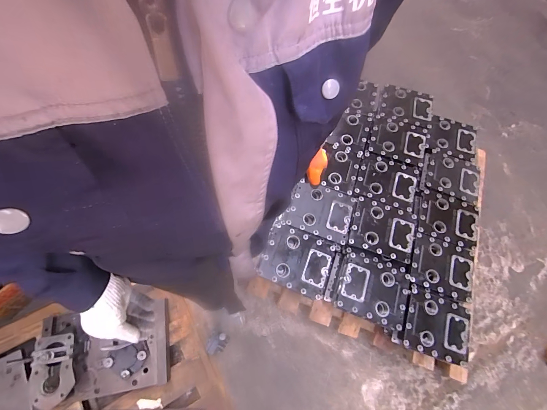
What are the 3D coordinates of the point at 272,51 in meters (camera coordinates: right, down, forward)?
(-0.001, -0.093, 0.155)

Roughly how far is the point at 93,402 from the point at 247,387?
0.600m

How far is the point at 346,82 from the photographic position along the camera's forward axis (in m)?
0.203

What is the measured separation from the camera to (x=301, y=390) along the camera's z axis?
1087 mm

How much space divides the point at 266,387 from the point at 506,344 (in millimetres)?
1083

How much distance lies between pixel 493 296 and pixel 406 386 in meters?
0.602

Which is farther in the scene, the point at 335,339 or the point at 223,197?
the point at 335,339

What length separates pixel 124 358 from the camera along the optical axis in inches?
36.35

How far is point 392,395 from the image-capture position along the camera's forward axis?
109.0 centimetres

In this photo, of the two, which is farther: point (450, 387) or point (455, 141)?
point (455, 141)

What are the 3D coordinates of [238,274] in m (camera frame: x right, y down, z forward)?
(-0.061, 0.120, 0.442)

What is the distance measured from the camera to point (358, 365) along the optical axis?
1122mm

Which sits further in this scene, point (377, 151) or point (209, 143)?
point (377, 151)

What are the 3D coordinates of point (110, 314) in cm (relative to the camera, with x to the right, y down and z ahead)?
(-24.4, 16.4, 38.3)

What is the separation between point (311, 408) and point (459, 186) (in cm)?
117.1

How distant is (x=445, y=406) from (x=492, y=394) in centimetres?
20.9

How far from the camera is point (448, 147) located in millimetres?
1296

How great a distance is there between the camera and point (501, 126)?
1.702 metres

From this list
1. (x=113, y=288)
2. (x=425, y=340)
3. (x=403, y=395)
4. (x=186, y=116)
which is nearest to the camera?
(x=186, y=116)

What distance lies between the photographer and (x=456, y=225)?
1.106m

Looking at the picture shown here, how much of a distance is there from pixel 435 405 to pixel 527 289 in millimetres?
678

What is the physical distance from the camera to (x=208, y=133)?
15.0 centimetres

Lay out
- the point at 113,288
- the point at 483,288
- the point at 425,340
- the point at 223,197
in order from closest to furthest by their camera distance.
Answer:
1. the point at 223,197
2. the point at 113,288
3. the point at 425,340
4. the point at 483,288
